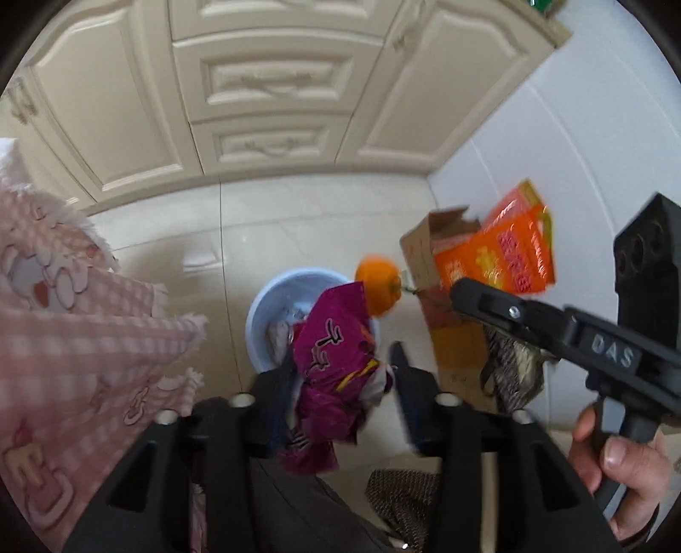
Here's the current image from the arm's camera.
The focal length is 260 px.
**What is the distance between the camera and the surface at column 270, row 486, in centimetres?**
approx. 16.6 cm

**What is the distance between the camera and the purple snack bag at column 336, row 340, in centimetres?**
approx. 10.2 cm

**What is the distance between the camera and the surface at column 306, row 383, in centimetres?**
approx. 9.9 cm

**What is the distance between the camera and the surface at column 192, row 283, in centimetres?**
approx. 66.5 cm

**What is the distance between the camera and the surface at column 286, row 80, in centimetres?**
approx. 41.5 cm

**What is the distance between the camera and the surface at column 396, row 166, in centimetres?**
approx. 85.0 cm

